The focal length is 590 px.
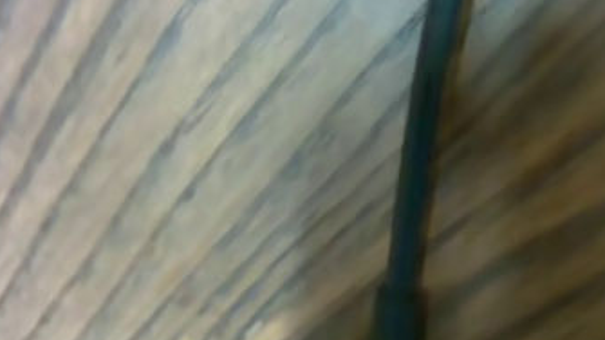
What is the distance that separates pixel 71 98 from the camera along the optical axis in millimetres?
108

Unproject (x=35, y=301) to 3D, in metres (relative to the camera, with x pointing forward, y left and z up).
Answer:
(0.124, 0.052, -0.026)

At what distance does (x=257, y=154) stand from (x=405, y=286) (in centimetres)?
3.1

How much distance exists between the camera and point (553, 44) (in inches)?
2.91

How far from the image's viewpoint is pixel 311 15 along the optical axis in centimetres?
8.7

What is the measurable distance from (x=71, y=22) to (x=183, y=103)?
0.92 inches

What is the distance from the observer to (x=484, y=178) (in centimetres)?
8.1

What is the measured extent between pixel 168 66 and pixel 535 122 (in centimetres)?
5.7

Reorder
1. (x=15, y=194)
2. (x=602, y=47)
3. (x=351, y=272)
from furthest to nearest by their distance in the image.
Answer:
(x=15, y=194), (x=351, y=272), (x=602, y=47)

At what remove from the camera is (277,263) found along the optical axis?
0.323 ft

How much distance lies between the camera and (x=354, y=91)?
0.284ft

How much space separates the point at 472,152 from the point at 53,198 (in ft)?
0.254

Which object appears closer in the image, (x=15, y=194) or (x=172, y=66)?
(x=172, y=66)

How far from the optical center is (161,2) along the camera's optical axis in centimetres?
9.7

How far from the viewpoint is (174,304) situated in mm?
109

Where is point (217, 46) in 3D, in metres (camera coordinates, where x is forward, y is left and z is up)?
(0.094, 0.012, 0.019)

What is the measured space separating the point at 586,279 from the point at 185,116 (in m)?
0.067

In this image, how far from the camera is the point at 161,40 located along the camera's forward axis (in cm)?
9.8

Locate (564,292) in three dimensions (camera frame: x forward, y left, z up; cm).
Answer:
(7.9, -3.8, -1.8)

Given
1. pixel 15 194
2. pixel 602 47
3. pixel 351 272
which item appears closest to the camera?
pixel 602 47

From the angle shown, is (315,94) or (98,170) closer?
(315,94)

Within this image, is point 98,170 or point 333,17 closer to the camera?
point 333,17

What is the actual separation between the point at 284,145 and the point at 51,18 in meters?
0.045
